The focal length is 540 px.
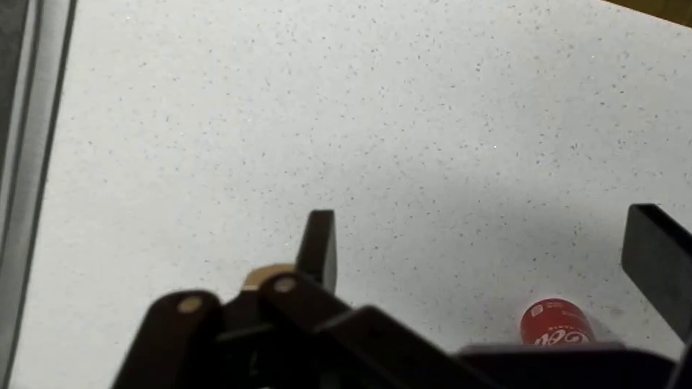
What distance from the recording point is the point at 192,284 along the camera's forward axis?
53.4 cm

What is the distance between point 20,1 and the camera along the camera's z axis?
637 millimetres

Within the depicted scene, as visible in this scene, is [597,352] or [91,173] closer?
[597,352]

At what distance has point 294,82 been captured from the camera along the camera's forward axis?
18.16 inches

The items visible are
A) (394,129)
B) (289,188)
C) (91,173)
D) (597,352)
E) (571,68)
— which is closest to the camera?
(597,352)

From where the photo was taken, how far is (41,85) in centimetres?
51.4

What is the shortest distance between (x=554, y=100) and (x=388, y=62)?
0.453 ft

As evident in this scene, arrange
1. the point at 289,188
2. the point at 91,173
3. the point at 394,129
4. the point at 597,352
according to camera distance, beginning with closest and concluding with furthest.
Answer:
1. the point at 597,352
2. the point at 394,129
3. the point at 289,188
4. the point at 91,173

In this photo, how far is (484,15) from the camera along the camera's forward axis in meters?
0.413

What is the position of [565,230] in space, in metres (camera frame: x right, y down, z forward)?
(0.184, 0.030, 0.442)

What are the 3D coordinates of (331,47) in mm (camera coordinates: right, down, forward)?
(-12, -123, 446)

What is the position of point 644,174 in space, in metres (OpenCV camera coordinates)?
(0.239, -0.016, 0.416)

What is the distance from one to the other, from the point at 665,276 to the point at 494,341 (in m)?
0.365

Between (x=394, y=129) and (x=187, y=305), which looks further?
(x=394, y=129)

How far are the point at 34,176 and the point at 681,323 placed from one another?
56.3 centimetres

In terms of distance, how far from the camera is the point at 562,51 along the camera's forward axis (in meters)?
0.407

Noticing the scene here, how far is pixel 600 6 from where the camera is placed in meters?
0.392

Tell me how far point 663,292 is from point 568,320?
30.5cm

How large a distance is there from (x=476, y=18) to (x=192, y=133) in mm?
268

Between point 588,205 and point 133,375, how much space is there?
1.356 feet

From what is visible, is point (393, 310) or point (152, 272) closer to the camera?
point (393, 310)

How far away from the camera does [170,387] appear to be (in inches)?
3.50

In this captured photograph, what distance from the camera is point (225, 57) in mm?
469
